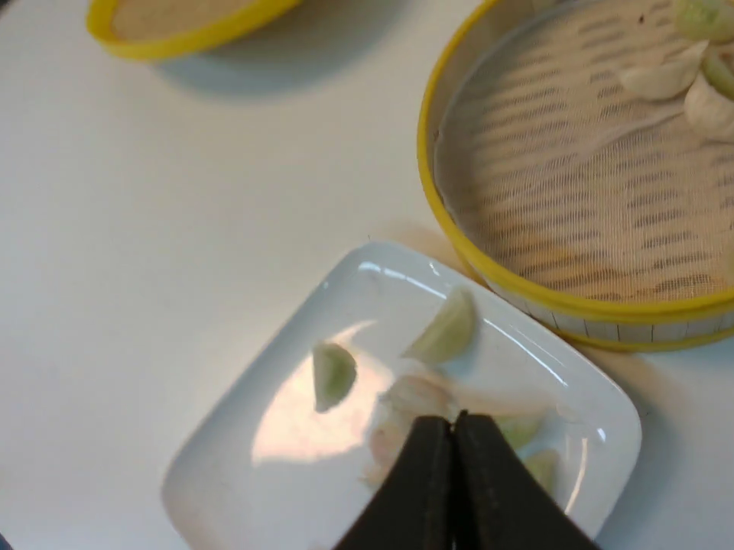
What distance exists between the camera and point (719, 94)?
404mm

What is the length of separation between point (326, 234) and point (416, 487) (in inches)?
16.84

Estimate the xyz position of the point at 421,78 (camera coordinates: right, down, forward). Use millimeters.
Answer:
(43, -153, 540)

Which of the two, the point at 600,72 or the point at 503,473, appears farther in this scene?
the point at 600,72

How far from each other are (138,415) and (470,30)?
0.35 meters

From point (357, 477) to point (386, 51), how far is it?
0.33m

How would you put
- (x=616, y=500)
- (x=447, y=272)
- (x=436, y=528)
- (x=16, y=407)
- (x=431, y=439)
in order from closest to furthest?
(x=436, y=528) < (x=431, y=439) < (x=616, y=500) < (x=447, y=272) < (x=16, y=407)

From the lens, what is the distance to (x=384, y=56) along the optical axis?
1.844 ft

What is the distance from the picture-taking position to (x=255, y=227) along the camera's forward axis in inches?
21.11

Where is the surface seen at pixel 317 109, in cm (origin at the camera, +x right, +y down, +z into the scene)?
(-3.9, -13.2, 56.3)

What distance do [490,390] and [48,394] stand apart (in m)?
0.33

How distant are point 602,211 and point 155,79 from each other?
42.4 centimetres

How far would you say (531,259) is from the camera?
0.42 metres

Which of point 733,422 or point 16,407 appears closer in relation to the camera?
point 733,422

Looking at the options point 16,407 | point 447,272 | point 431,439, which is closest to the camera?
point 431,439

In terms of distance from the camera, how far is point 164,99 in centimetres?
62.8

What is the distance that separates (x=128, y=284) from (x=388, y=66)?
0.27 meters

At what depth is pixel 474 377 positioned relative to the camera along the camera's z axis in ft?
1.40

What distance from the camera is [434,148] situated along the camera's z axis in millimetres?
451

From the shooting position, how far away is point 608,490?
36.3 cm

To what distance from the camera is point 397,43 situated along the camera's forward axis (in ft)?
1.85

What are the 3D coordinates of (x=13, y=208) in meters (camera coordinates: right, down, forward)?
(-0.304, -0.057, 0.635)

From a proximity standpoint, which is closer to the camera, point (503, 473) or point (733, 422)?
point (503, 473)
